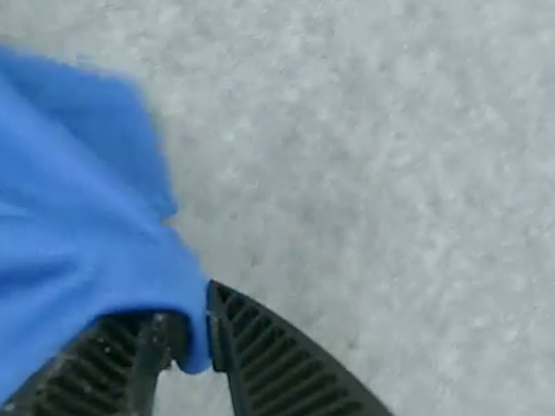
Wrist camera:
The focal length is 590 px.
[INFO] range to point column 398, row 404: 0.313 m
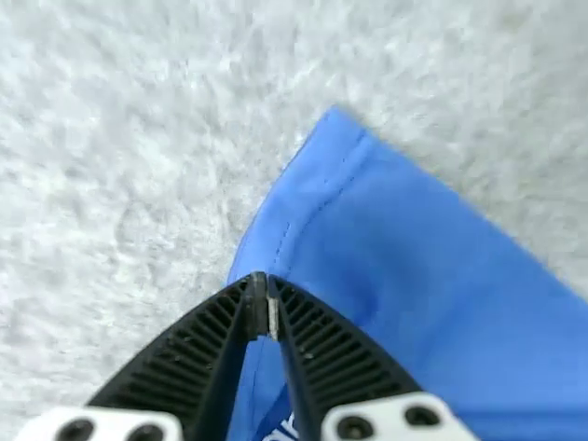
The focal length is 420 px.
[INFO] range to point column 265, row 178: 0.148 m
